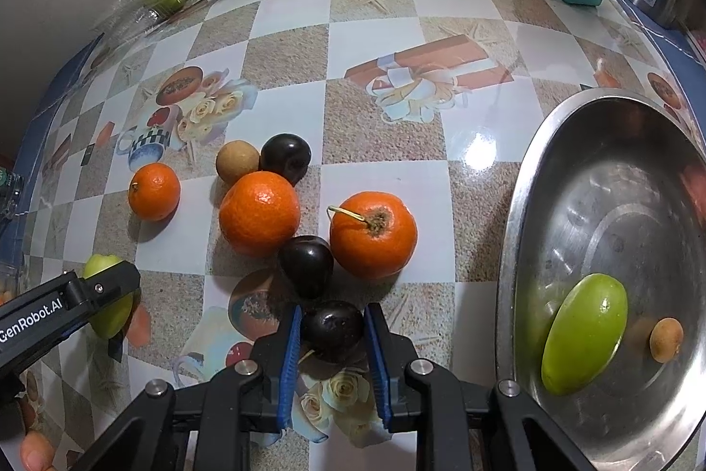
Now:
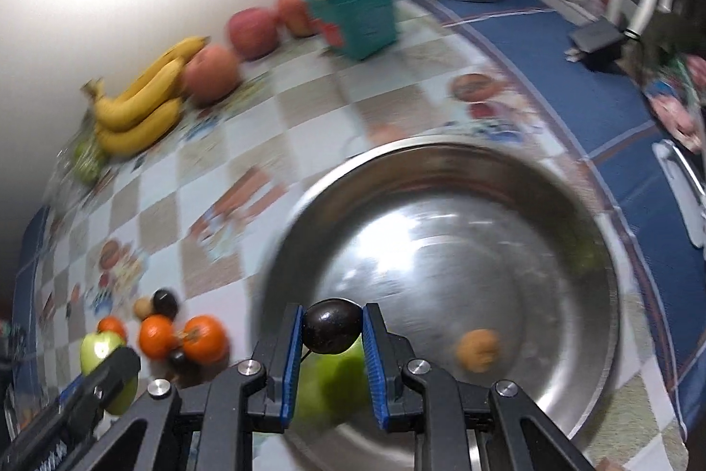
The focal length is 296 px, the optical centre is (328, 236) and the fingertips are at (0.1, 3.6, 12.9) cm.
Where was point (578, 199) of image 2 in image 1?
out of view
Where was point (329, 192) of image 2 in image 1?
[592, 108]
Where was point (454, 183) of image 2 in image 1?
[665, 165]
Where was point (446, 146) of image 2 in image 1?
[675, 129]
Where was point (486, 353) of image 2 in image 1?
[678, 343]
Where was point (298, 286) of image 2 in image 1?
[544, 198]
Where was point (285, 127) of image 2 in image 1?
[503, 17]
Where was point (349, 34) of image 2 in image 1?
out of view
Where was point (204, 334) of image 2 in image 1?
[392, 224]
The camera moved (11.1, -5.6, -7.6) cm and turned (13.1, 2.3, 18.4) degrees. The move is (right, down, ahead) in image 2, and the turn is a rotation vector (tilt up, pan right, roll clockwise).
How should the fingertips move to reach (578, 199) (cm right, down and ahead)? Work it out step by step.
Match in image 1: out of view, so can't triangulate
Estimated depth: about 13.6 cm
Right of the camera: about 15.8 cm
Down from the camera: about -2.4 cm
Offset = (right, down, depth) - fingertips = (15.8, -2.4, 13.6) - (0.1, 3.6, 12.9) = (15.7, -6.0, 0.7) cm
If I closed now, would that point be between the fingertips? no
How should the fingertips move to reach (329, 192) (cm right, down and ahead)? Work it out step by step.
Match in image 1: (592, 108)
Lens distortion: too large to triangulate
Estimated depth: about 19.5 cm
Right of the camera = (x - centre x) * depth / focal length = (329 - 328) * 19.5 / 296 = 0.1 cm
Down from the camera = (y - centre y) * depth / focal length = (192 - 236) * 19.5 / 296 = -2.9 cm
Offset = (right, down, depth) - fingertips = (0.1, -2.9, 19.5) - (0.1, 3.6, 12.9) = (0.0, -6.5, 6.6) cm
If I closed now, would that point be between the fingertips? no
